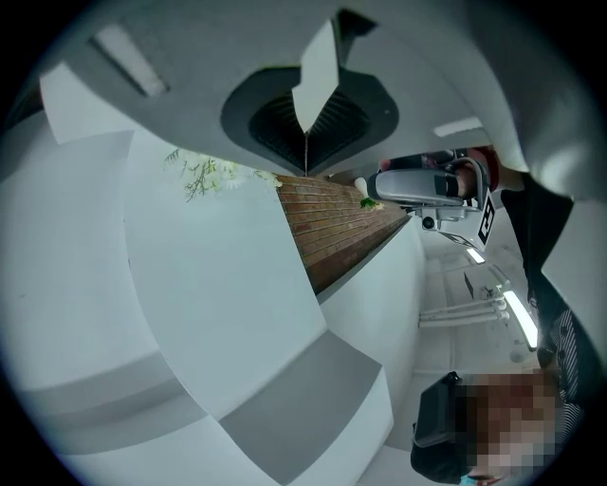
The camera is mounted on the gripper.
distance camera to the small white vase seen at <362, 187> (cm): 118
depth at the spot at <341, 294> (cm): 60
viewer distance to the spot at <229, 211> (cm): 32
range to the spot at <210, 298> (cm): 24
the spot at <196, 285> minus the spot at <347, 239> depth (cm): -79
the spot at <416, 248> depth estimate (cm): 265
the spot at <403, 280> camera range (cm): 133
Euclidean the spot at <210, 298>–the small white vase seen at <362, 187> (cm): 132
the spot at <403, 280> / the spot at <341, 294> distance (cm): 115
